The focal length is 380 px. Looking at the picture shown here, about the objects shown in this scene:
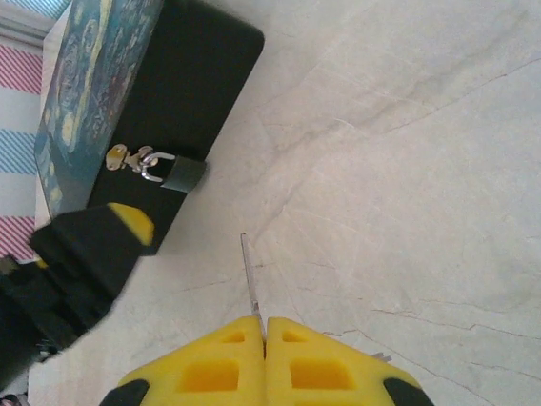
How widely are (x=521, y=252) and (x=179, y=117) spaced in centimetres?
22.9

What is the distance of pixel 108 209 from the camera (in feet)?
0.764

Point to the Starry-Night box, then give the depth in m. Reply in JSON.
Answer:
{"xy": [196, 72], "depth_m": 0.263}

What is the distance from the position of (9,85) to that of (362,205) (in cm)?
82.7

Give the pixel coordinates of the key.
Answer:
[251,282]

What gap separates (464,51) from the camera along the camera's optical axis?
0.589ft

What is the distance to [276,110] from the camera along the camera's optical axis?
265 mm

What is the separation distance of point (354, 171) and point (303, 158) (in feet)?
0.131

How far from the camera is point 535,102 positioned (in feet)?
0.522

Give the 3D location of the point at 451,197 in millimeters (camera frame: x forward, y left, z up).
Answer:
(181, -87, 3)

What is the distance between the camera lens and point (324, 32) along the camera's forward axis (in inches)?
9.38

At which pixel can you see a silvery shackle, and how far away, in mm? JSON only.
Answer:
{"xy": [151, 164], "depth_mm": 286}

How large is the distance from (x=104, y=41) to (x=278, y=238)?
202 mm

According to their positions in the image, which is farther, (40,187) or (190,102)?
(40,187)

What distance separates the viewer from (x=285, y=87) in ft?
0.852

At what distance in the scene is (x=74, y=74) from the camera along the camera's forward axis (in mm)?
329

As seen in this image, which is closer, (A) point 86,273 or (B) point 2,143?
(A) point 86,273

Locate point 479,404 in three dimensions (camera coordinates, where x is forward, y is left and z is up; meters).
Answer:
(0.169, -0.093, -0.089)

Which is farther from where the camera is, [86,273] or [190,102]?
[190,102]

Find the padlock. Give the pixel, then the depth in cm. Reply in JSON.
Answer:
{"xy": [185, 173], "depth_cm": 30.7}

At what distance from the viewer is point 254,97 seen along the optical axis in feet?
0.925
